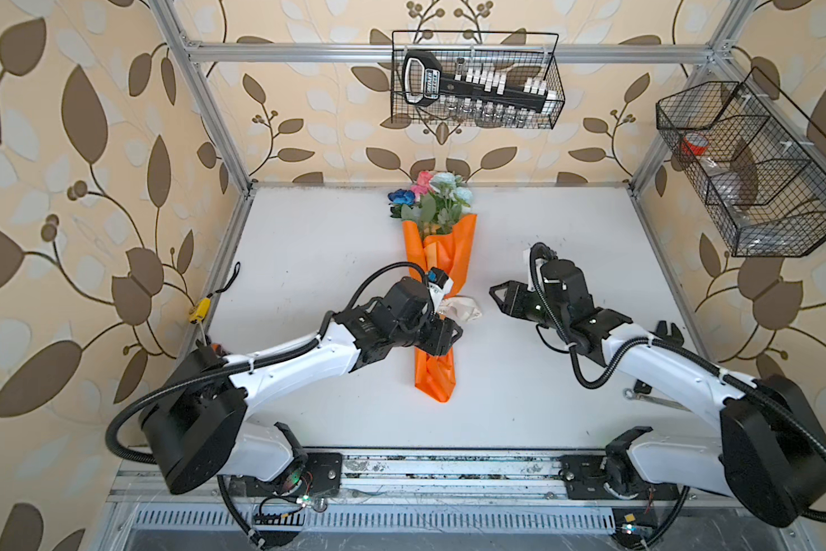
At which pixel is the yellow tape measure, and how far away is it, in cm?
(200, 313), 97.5 cm
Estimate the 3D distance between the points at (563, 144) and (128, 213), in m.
1.049
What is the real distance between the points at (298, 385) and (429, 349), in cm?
27.0
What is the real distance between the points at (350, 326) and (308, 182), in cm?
75.6
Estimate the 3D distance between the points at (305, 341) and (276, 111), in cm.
74.1
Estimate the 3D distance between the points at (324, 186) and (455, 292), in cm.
53.7
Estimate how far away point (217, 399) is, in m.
0.471
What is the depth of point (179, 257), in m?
0.951
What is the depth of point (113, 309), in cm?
75.2
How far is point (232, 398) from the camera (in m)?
0.434
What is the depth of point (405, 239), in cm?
103.9
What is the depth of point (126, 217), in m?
0.784
